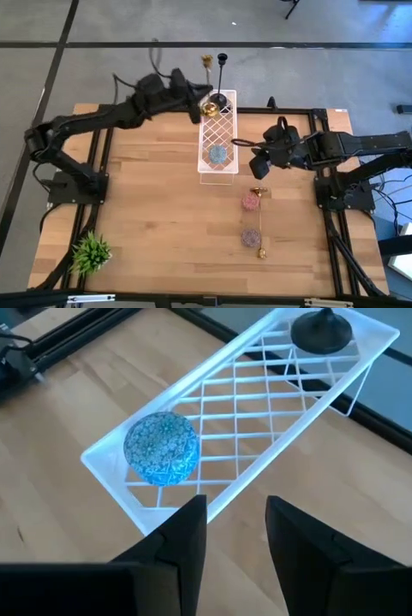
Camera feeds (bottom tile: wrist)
Operator: Where along the depth axis is the blue patterned bowl at <162, 447>, counting from the camera?
Robot: 9.0 inches.
Operator: Could you work out how far sideways the hand has to go to line up with the blue patterned bowl at <162, 447>?
Robot: Left 2.1 inches.
